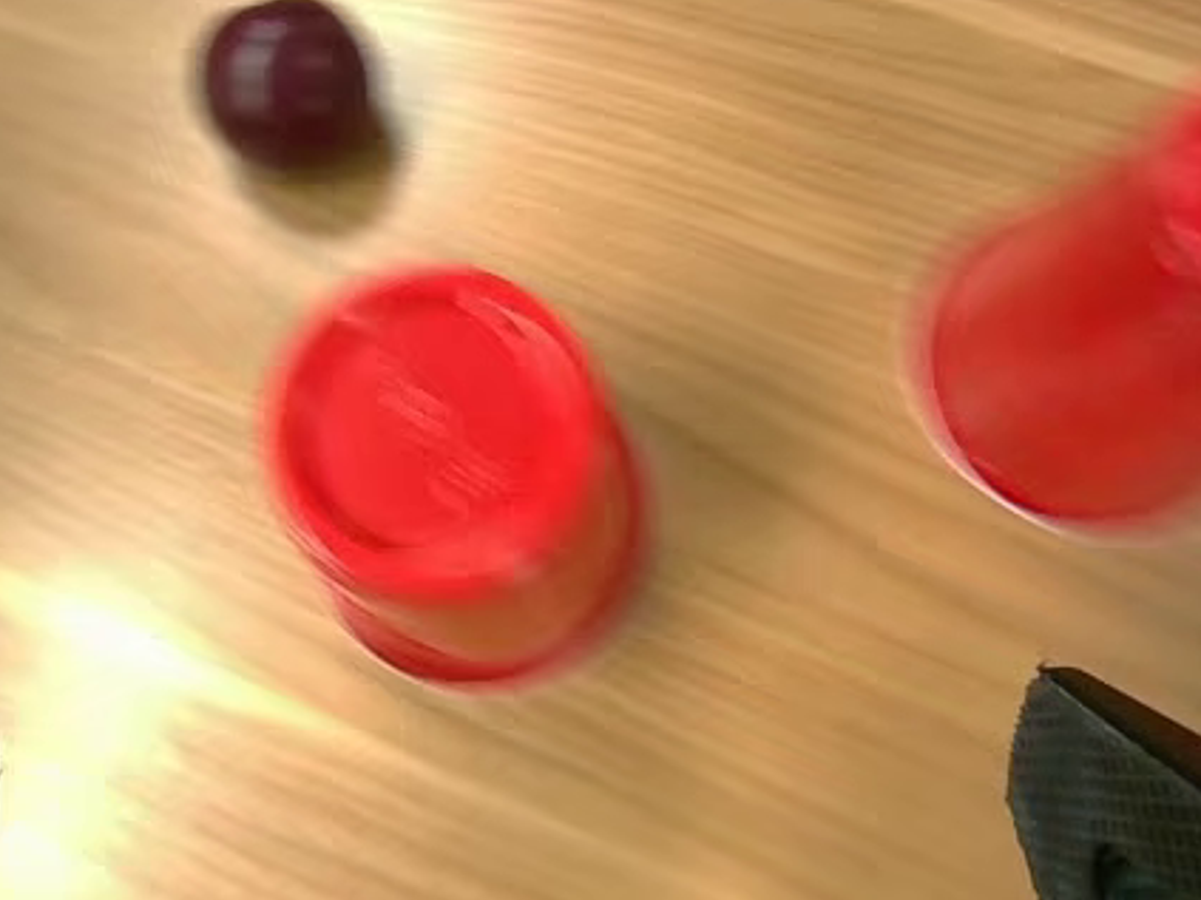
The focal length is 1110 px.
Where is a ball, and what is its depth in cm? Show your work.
Position in the image: (291, 75)
Opposite edges: (206, 116), (371, 71)
Size in the image = √((371 - 206)² + (116 - 71)²) = 171 px
Real size ≈ 4.9 cm
Distance = focal length × real size / size in the image = 1110 × 4.9 / 171 = 31.8 cm
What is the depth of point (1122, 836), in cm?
7.8
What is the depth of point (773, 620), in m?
0.296
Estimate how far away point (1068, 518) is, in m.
0.297
